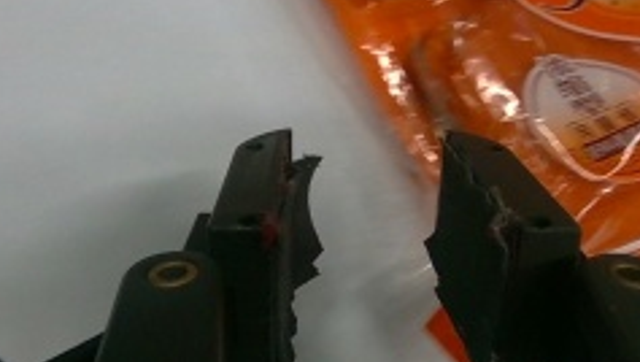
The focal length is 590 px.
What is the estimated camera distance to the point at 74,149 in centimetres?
13.6

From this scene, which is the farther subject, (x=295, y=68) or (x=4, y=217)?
(x=295, y=68)

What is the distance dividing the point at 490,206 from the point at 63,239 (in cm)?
9.2

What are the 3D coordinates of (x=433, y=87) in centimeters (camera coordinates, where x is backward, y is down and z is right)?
(-14.0, -2.2, 2.7)

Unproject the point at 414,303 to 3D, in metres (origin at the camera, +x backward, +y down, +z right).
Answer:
(-0.136, 0.028, 0.022)

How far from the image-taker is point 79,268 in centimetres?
12.5

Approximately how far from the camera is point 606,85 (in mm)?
137

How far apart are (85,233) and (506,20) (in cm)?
11.2

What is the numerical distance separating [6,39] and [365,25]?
90mm

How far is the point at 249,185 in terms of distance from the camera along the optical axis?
0.086 m

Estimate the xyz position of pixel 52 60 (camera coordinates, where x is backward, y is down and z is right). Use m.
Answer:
(-0.144, -0.030, -0.067)

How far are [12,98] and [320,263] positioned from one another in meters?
0.083

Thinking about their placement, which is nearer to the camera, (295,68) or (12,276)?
(12,276)

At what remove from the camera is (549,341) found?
0.079 metres

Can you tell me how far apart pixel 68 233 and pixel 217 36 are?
0.211 ft

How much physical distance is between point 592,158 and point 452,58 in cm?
3.9

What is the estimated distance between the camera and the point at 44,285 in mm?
122

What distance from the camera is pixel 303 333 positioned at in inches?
5.09

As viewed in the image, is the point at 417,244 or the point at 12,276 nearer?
the point at 12,276

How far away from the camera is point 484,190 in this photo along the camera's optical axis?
0.085 metres

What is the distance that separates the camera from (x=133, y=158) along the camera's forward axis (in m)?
0.138
